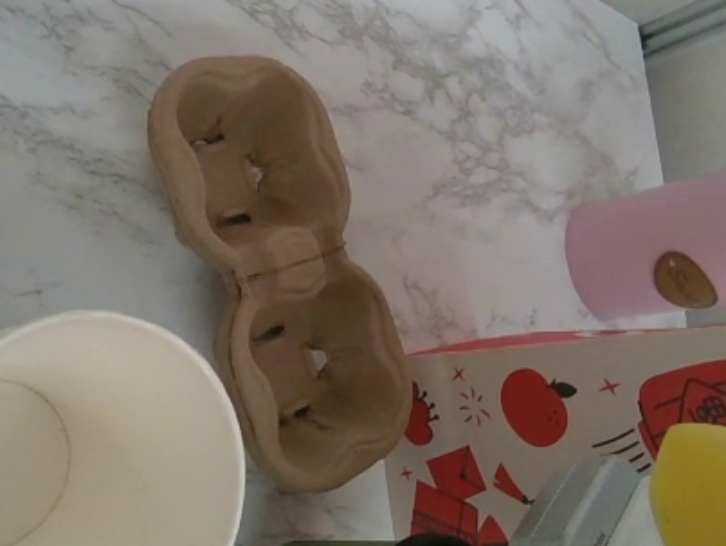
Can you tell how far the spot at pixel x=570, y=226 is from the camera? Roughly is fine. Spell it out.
sixty-three centimetres
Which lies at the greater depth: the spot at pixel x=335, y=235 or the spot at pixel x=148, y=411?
the spot at pixel x=335, y=235
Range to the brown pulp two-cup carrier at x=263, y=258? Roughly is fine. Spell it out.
thirty-four centimetres
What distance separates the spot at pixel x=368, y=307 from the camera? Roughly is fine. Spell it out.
thirty-eight centimetres
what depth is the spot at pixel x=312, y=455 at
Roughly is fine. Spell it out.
thirty-five centimetres
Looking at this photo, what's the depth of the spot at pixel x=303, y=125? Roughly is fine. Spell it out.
thirty-seven centimetres
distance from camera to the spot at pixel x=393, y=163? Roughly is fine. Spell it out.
forty-nine centimetres
